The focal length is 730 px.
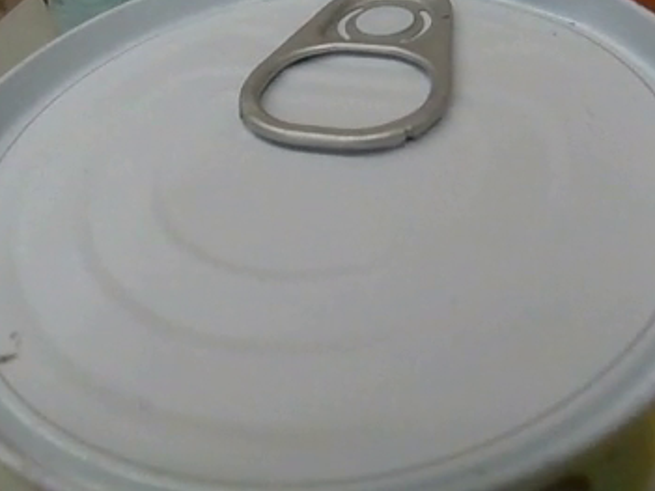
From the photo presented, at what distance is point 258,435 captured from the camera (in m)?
0.059

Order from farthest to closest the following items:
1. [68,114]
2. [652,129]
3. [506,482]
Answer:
[68,114], [652,129], [506,482]

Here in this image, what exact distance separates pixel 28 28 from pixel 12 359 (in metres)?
0.176

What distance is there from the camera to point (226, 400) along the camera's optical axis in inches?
2.41

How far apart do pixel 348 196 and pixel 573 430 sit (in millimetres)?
32

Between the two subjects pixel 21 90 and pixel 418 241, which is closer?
pixel 418 241

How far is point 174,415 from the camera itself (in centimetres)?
6.1

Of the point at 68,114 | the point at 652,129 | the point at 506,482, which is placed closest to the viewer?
the point at 506,482

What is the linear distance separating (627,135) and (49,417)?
6.3 centimetres

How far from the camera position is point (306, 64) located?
0.091 meters

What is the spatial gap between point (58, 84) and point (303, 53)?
0.035 m

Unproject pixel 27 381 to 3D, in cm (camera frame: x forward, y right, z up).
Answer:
(6.6, -2.7, -1.2)

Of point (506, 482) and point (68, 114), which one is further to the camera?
point (68, 114)

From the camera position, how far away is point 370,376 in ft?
0.201

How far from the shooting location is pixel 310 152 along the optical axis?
80 millimetres

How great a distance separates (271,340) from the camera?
65 mm

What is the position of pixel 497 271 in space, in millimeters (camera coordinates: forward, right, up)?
(67, 16, -2)

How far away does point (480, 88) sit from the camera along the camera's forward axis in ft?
0.275

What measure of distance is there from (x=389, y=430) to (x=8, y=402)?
0.034 m

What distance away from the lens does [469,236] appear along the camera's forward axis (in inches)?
2.77

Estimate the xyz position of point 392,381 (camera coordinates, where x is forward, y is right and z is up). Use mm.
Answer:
(61, 5, -11)

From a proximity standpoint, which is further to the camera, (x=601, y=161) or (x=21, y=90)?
(x=21, y=90)
